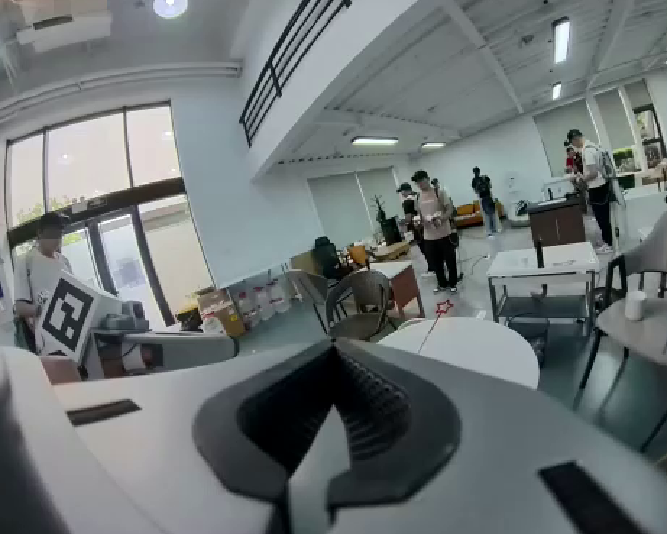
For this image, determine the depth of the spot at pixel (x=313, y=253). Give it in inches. About 181.4 in
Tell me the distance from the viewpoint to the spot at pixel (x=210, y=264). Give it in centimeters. About 370.3 cm
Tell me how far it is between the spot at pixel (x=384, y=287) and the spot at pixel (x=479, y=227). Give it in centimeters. About 521.2 cm
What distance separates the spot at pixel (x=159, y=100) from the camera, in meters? About 2.957 m
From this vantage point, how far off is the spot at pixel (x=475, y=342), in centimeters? About 60.6 cm
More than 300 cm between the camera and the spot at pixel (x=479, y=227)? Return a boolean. True
